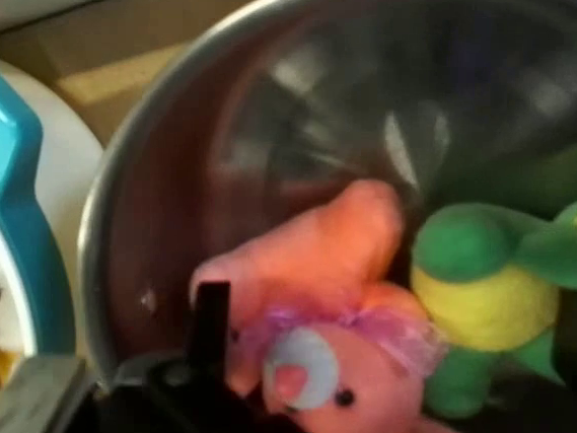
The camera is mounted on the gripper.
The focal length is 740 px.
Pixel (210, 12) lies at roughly 20.5 centimetres from the camera.
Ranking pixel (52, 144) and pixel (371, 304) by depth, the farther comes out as pixel (52, 144).
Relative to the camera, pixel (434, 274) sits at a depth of 15.6 centimetres.
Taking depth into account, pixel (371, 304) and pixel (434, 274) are 1.5 centimetres apart.
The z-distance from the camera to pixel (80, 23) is 22.2 centimetres.
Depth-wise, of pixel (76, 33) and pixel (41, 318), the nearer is pixel (41, 318).
